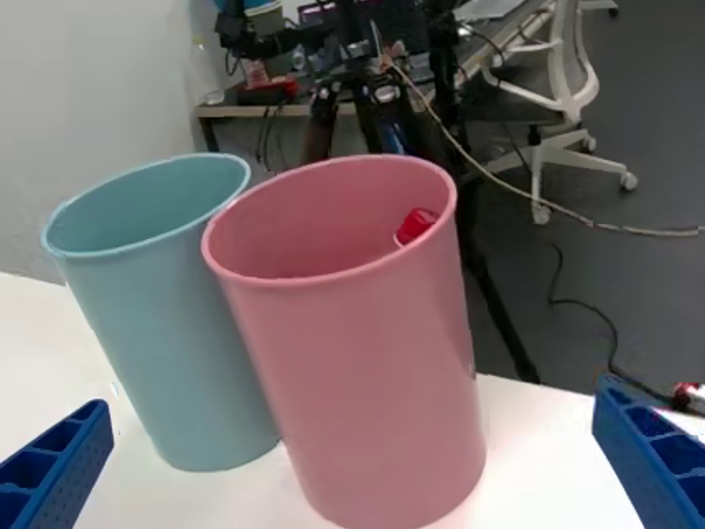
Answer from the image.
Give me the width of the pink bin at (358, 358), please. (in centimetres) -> approximately 13.8 centimetres
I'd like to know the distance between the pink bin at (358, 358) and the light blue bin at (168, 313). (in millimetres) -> approximately 161 millimetres
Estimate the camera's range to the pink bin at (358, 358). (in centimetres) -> approximately 36.9 centimetres
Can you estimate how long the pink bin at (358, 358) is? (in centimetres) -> approximately 26.8 centimetres
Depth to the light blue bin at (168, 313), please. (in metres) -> approximately 0.459 metres
